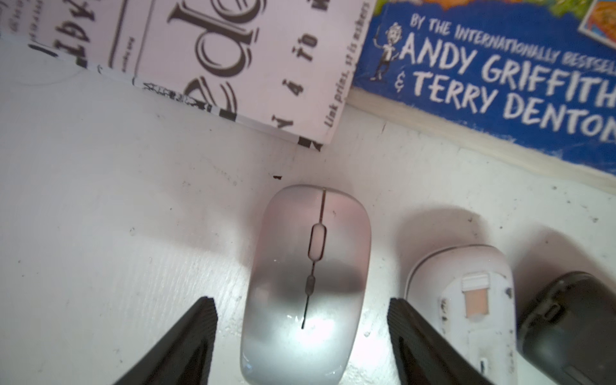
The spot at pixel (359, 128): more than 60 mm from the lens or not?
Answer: Yes.
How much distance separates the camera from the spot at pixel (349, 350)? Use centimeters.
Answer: Close to 11.1 cm.
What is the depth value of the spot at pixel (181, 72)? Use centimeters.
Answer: I'd say 7.3 cm.
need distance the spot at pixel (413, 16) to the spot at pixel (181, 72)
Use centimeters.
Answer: They're about 9.3 cm apart.
